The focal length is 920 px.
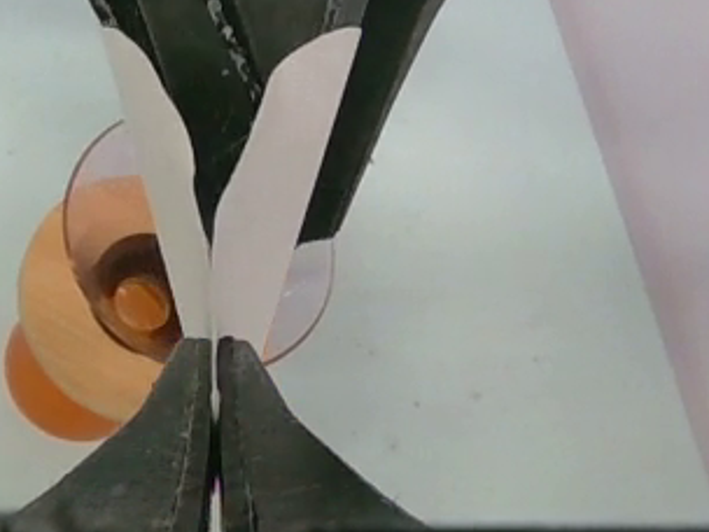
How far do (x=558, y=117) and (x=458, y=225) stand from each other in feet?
0.554

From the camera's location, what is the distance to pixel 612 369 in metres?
0.727

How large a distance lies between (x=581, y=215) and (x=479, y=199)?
0.328ft

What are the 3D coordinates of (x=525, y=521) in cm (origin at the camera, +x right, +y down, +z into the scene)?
(11.2, 17.1, 63.4)

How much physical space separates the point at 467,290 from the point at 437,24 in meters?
0.240

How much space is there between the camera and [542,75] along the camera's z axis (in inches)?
32.31

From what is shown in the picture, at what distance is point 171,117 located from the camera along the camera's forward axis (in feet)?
0.612

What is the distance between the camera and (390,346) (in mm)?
638

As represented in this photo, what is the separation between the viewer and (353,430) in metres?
0.599

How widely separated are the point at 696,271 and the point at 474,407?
232mm

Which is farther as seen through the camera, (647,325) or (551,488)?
(647,325)

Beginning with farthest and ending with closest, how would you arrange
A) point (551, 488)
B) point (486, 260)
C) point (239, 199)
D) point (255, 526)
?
point (486, 260), point (551, 488), point (239, 199), point (255, 526)

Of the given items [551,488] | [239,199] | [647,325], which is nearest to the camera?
[239,199]

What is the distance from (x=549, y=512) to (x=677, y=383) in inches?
6.93

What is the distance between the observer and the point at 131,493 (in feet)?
0.274

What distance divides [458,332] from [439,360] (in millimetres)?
29

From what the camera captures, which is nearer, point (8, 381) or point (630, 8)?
point (8, 381)

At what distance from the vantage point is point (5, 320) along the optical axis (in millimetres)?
512

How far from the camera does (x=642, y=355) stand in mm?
747

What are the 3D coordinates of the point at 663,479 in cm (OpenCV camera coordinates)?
(22.4, 15.7, 70.9)

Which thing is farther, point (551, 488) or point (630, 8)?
point (630, 8)

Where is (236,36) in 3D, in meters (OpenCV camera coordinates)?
(-0.024, -0.047, 0.186)

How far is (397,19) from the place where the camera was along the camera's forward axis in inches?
8.47
